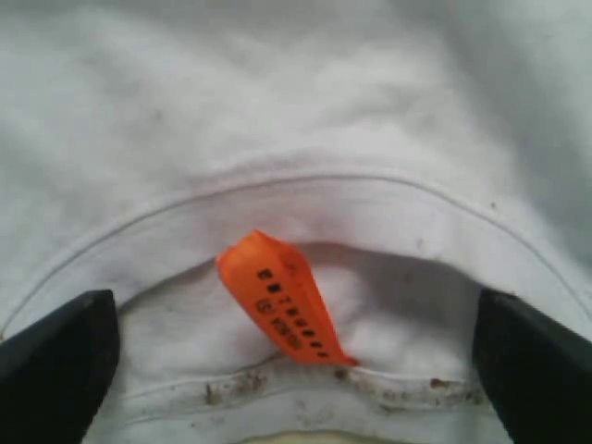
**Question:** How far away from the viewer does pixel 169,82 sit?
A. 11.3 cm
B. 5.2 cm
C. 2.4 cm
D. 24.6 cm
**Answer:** A

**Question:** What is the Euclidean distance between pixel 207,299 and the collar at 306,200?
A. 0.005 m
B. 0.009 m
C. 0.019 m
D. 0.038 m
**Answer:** D

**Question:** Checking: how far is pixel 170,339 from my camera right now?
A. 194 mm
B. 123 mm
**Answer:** B

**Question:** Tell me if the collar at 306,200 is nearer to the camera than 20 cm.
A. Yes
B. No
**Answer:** A

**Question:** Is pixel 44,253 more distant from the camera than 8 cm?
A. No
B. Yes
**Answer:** B

